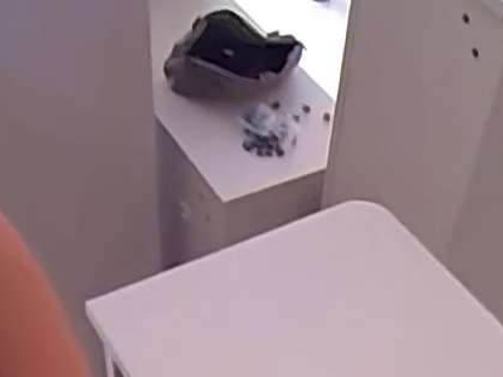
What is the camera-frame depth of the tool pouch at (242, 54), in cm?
143.4
